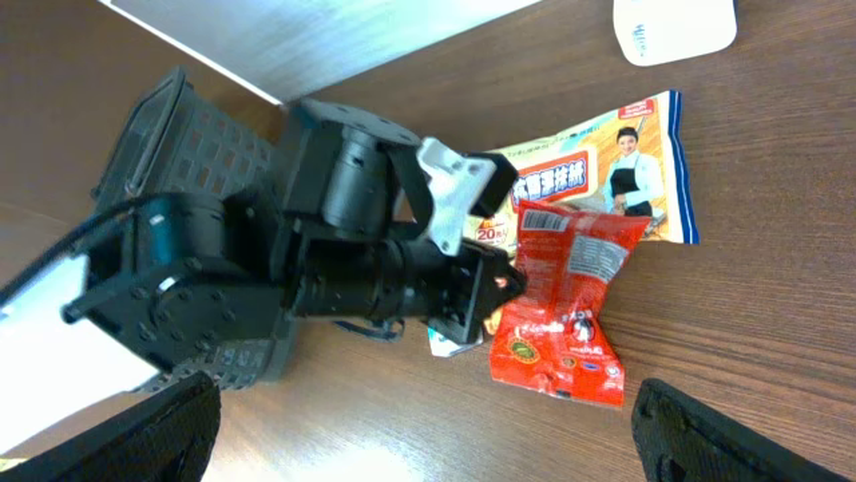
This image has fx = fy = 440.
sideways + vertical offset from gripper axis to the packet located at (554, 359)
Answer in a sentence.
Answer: You'd move 4.1 inches right and 6.5 inches down.
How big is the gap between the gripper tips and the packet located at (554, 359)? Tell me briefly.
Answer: My estimate: 11.3 inches.
